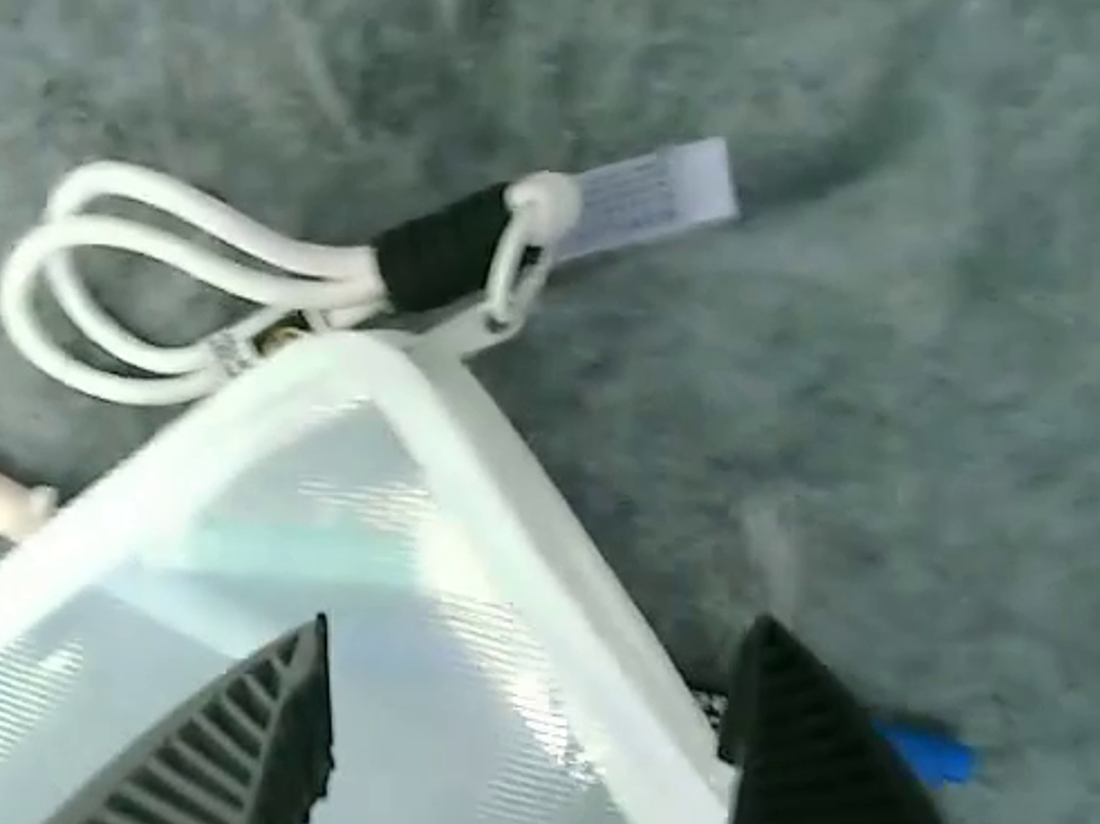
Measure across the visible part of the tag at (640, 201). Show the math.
Actual size ≈ 1.6 cm
Edges: (629, 160), (651, 240)
Apparent size = √((651 − 629)² + (240 − 160)²) = 83 px
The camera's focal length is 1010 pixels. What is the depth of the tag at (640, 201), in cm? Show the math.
Distance = focal length × actual size ÷ apparent size = 1010 × 1.6 ÷ 83 = 19.5 cm
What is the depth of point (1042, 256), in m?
0.205
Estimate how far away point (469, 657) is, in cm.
22.4
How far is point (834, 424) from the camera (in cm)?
21.4
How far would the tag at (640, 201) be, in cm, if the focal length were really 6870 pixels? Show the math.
Distance = focal length × actual size ÷ apparent size = 6870 × 1.6 ÷ 83 = 132.4 cm
